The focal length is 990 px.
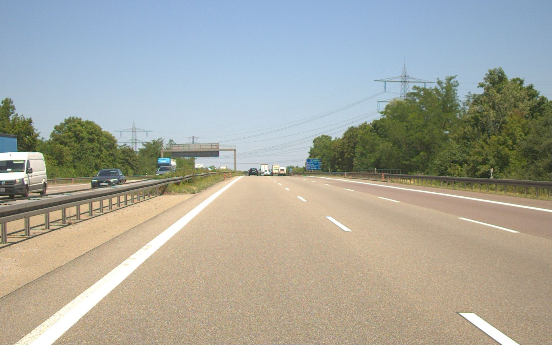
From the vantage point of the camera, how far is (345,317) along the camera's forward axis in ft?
31.9

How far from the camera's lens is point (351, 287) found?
12087 millimetres

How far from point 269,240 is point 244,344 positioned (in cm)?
1098

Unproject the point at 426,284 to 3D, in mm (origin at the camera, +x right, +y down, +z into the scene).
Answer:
(1921, 1451, 12454)

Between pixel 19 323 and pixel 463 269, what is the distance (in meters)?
7.28

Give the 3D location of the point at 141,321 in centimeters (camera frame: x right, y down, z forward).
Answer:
(-128, 145, 946)

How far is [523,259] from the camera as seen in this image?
15949 mm

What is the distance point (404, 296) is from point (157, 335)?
3.68 meters

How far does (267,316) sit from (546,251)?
9157mm

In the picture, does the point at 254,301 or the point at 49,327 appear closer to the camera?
the point at 49,327

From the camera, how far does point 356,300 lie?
36.0ft

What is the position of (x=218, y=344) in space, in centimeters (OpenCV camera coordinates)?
(-47, 146, 824)

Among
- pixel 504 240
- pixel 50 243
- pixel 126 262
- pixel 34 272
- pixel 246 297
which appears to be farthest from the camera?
pixel 504 240

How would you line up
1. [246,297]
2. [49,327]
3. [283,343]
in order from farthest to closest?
1. [246,297]
2. [49,327]
3. [283,343]

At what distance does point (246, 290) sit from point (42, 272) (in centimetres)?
342

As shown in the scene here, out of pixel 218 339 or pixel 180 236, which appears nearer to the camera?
pixel 218 339

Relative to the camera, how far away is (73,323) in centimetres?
958

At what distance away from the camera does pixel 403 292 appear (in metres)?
11.7

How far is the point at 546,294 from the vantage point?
38.3 feet

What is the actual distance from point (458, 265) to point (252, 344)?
24.0 feet

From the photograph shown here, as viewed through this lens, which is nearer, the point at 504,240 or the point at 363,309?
the point at 363,309

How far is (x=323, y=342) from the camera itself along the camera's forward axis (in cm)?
830

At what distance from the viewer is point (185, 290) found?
11683 mm
